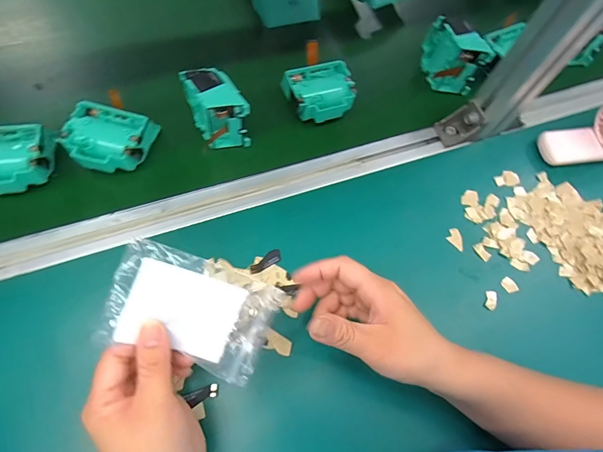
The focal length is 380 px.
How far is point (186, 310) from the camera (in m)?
0.269
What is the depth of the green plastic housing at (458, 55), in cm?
48.4
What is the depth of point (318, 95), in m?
0.441
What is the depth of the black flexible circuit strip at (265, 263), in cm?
38.8
